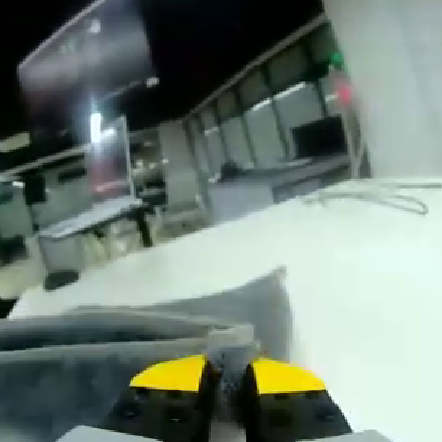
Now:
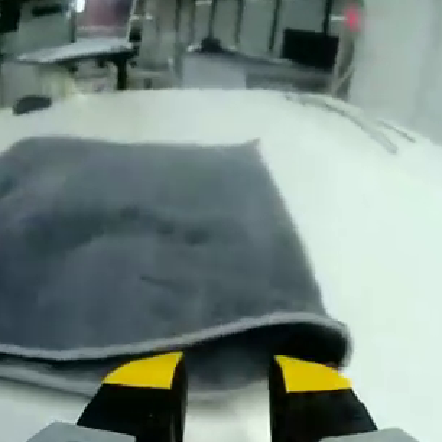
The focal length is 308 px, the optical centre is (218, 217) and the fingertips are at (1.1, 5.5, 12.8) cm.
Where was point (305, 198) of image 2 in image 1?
[322, 306]
